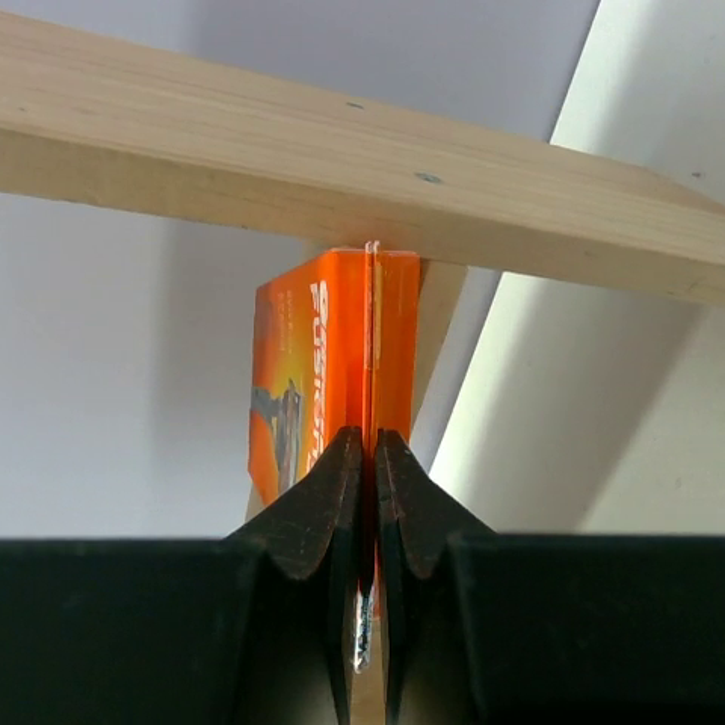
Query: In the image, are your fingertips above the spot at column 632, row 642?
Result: Yes.
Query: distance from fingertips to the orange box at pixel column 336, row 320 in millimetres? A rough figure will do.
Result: 29 millimetres.
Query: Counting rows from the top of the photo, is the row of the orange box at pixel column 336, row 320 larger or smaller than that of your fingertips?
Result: Smaller.
